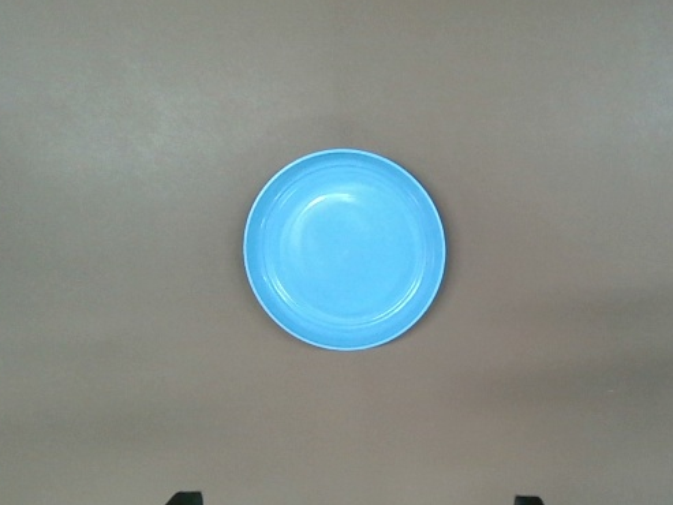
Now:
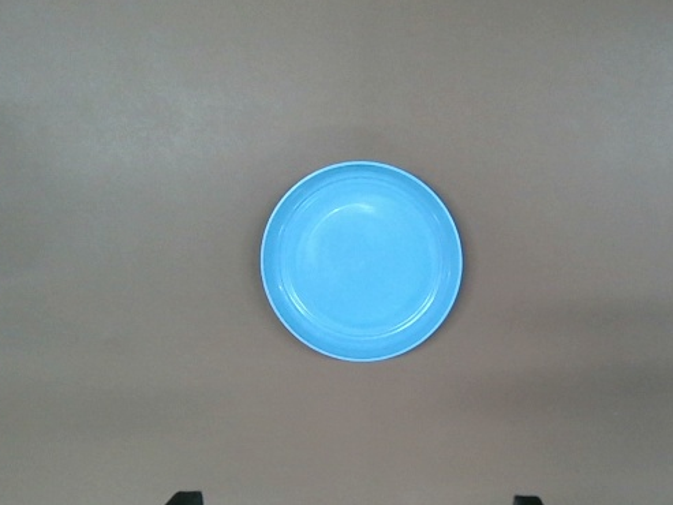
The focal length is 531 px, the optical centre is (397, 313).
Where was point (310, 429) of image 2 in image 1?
[304, 421]
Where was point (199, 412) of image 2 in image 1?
[193, 410]
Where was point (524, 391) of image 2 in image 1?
[517, 372]
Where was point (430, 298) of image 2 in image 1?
[416, 283]
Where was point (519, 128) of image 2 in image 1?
[496, 108]
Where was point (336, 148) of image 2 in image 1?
[313, 137]
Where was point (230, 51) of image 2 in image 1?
[202, 46]
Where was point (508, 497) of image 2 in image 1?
[507, 481]
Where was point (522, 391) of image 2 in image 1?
[514, 372]
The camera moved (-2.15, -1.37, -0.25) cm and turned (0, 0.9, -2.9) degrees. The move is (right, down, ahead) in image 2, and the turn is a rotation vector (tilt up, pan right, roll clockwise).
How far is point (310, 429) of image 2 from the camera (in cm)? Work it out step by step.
Match in image 1: (304, 421)
Lens distortion: small
With the camera's turn undone = (304, 421) rotated by (0, -0.9, 2.9) degrees = (290, 416)
Shift in x = 290 - 310 = -20 px
Pixels from centre = 290 - 397 = -107 px
Depth = (focal length · move right - pixels from centre · move ahead) / shift = (531 · (-2.15) - (-107) · (-0.25)) / (-20) = (-1141.65 - 26.75) / (-20) = -1168.4 / (-20) = 58.4 cm
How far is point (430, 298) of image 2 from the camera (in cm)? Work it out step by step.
Match in image 1: (416, 283)
Lens distortion: small
With the camera's turn undone = (416, 283) rotated by (0, -0.9, 2.9) degrees = (409, 284)
Shift in x = 409 - 430 = -21 px
Pixels from centre = 409 - 397 = 12 px
Depth = (focal length · move right - pixels from centre · move ahead) / shift = (531 · (-2.15) - 12 · (-0.25)) / (-21) = (-1141.65 - (-3)) / (-21) = -1138.65 / (-21) = 54.2 cm
